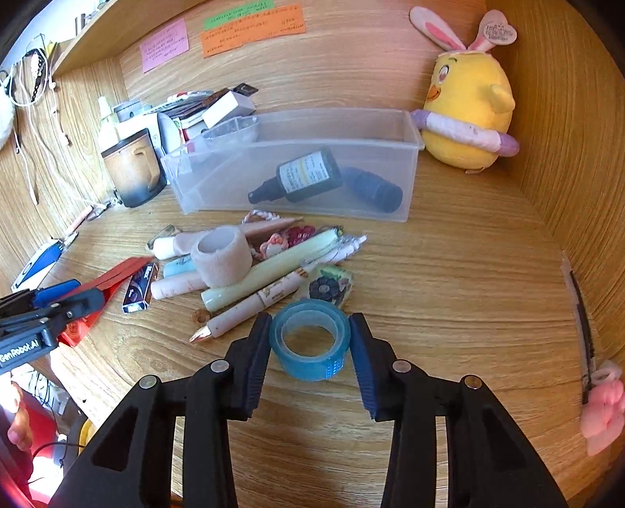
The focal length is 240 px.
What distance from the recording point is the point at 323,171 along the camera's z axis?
19.3 centimetres

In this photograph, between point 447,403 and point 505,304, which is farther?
point 505,304

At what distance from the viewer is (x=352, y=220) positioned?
0.216 metres

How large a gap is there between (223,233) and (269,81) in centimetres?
36.6

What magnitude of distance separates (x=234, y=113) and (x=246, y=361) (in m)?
0.411

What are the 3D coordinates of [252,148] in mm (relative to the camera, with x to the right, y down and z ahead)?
(-50, -90, 190)

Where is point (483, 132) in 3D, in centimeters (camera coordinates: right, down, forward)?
(18.2, -13.0, 18.9)

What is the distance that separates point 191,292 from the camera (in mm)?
172

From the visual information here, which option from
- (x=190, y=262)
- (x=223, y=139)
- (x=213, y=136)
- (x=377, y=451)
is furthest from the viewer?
(x=223, y=139)

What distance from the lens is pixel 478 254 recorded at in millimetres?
167

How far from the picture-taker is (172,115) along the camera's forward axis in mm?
320

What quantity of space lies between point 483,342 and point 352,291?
0.093 metres

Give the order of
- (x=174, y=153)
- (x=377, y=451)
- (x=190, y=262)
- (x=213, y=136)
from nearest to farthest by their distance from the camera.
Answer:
(x=377, y=451) → (x=190, y=262) → (x=174, y=153) → (x=213, y=136)

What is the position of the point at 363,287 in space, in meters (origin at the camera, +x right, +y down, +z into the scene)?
(0.034, 0.022, 0.160)

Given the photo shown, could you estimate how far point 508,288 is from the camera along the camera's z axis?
0.452 ft

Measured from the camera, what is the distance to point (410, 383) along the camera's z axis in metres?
0.066

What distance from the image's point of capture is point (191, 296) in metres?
0.169

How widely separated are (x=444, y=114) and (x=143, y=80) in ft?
2.055

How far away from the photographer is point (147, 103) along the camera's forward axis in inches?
16.05

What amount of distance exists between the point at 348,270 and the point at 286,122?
0.824 feet

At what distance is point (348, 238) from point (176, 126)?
0.369 meters

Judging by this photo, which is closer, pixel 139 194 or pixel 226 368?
pixel 226 368

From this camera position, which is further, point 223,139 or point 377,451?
point 223,139
